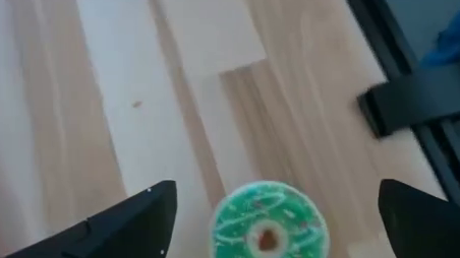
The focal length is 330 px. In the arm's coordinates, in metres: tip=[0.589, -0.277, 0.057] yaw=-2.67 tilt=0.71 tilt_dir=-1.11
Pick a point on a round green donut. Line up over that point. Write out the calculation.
Round green donut: at (269, 241)
Spot straight below the gripper: (276, 208)
Gap right in the picture ~ -0.003 m
Gap up in the picture ~ -0.012 m
Picture right, in the arm's axes = (cos(yaw), sin(yaw)) = (cos(-2.67), sin(-2.67)) = (-0.891, -0.454)
Picture up, in the arm's axes = (-sin(yaw), cos(yaw)) = (0.454, -0.891)
Move = gap right * picture right + gap up * picture up = -0.003 * (-0.891, -0.454) + (-0.012) * (0.454, -0.891) = (-0.003, 0.012) m
Goal = tip + move = (0.589, -0.277) + (-0.003, 0.012) = (0.586, -0.265) m
Length of the move = sqrt((-0.003)**2 + 0.012**2) = 0.012 m
Lined up before the move (within 0.02 m)? 0.012 < 0.02, so yes
